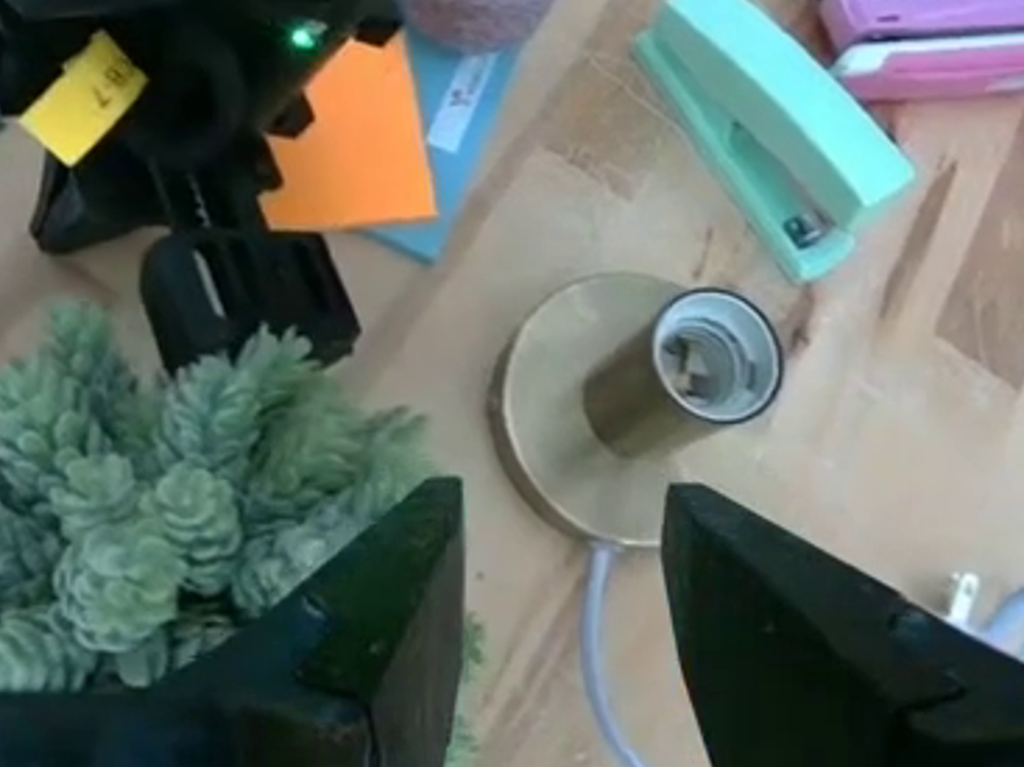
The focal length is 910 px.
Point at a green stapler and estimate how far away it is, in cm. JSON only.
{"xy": [810, 163], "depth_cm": 31.8}
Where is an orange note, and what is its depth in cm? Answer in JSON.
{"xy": [355, 160], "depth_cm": 31.9}
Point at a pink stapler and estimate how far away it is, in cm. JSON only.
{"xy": [964, 9], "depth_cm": 37.0}
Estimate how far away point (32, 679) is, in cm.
14.5
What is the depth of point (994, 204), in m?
0.385
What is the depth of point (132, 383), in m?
0.201
